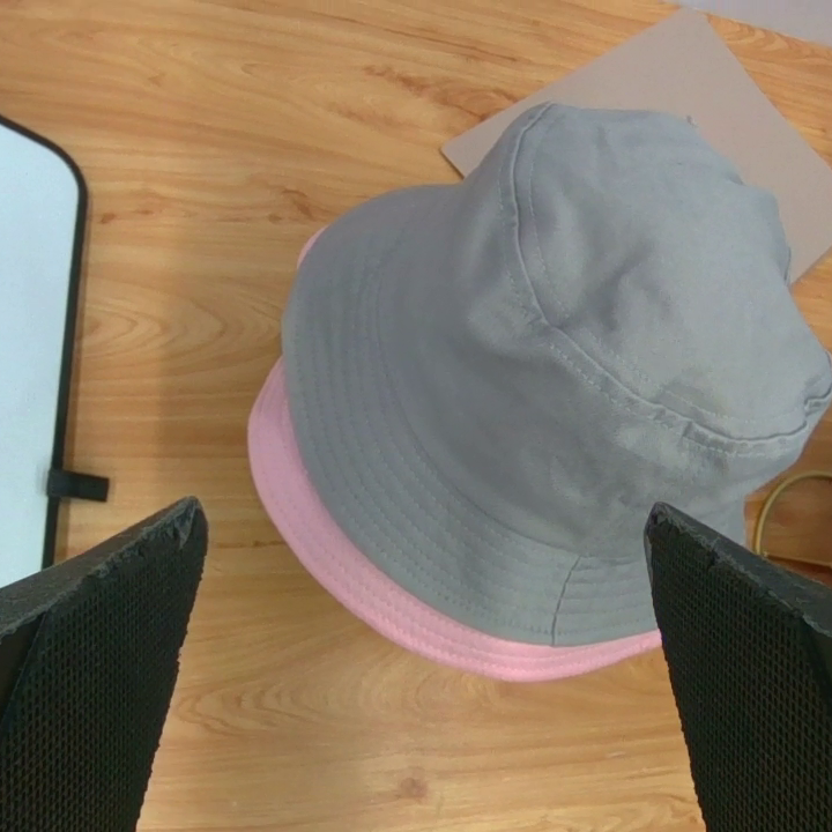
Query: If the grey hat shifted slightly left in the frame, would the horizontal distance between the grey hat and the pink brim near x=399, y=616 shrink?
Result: yes
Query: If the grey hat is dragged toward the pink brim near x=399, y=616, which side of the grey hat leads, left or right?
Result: left
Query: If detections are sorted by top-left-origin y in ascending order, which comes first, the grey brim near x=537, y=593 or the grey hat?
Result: the grey hat
